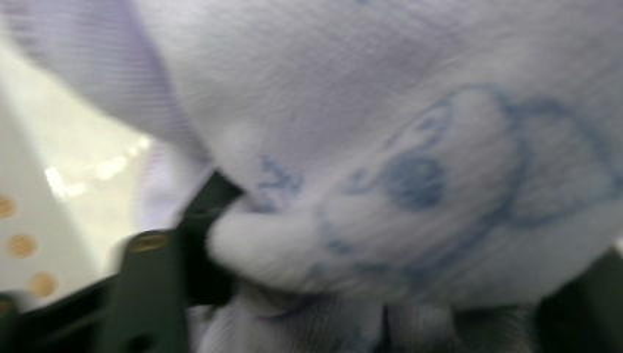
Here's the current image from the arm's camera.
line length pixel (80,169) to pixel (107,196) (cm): 1.5
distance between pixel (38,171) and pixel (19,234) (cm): 2.8
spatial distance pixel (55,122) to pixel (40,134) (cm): 0.8
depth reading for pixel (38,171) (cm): 12.2
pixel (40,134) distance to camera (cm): 12.0
